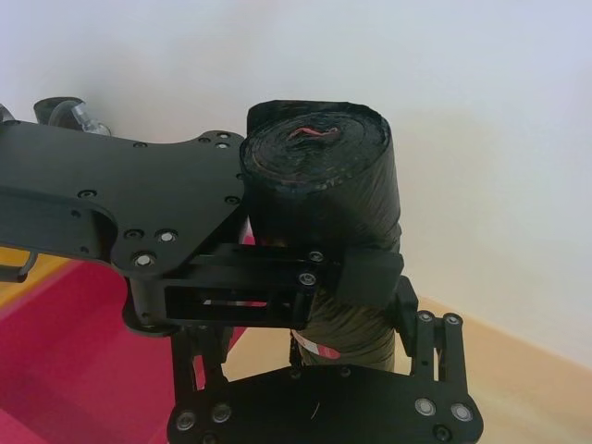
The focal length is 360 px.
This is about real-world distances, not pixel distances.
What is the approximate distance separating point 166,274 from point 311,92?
24.3 cm

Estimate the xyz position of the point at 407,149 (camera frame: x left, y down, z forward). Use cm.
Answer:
(-8.4, -5.6, 27.8)

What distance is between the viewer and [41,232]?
0.109m

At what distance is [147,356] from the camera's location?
345 millimetres

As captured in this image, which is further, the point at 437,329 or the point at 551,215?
the point at 551,215

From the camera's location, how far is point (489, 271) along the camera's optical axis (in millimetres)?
294

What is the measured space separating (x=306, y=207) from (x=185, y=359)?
0.083 metres

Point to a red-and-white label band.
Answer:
(319, 350)

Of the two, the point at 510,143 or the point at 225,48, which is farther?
the point at 225,48

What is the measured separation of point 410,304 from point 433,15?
7.12 inches

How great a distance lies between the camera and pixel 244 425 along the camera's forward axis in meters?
0.097

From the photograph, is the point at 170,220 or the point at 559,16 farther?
the point at 559,16

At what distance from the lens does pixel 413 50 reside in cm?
23.9

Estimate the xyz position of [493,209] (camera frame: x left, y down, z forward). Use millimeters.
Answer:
(-144, -9, 266)

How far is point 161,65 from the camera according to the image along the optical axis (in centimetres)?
35.2

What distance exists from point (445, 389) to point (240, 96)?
29.3cm

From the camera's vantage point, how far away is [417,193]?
29.2 centimetres

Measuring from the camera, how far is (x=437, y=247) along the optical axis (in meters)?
0.307
